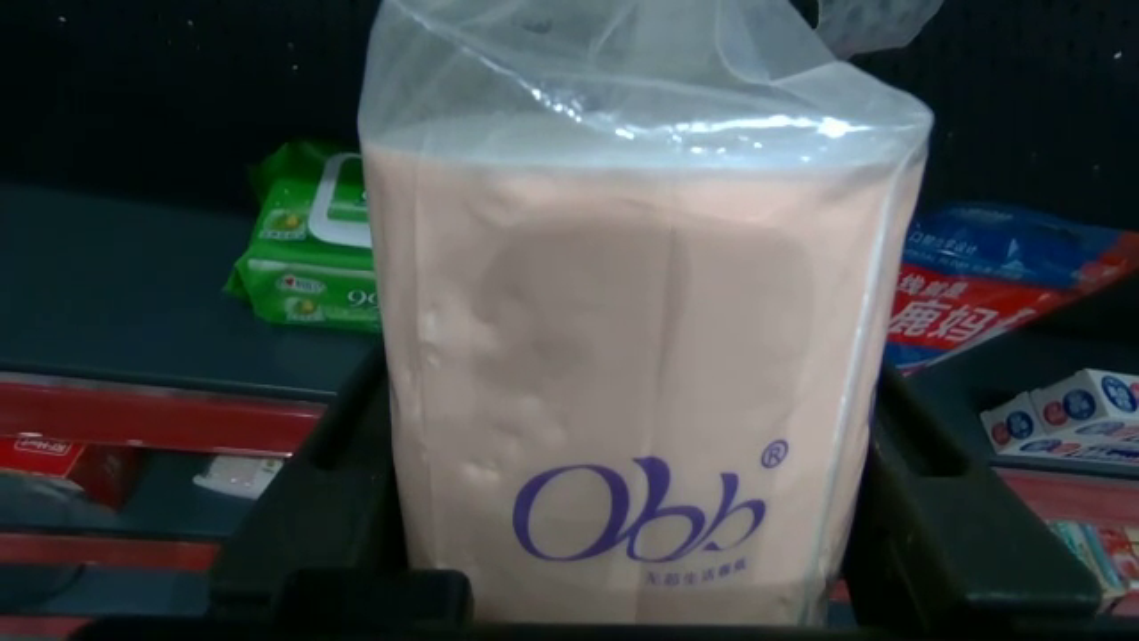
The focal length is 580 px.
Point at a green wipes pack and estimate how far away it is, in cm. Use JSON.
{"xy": [303, 276], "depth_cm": 34.1}
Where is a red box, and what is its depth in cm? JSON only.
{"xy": [89, 469], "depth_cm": 60.6}
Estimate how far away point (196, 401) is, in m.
0.351
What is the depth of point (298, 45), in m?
0.335
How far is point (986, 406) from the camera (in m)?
0.484
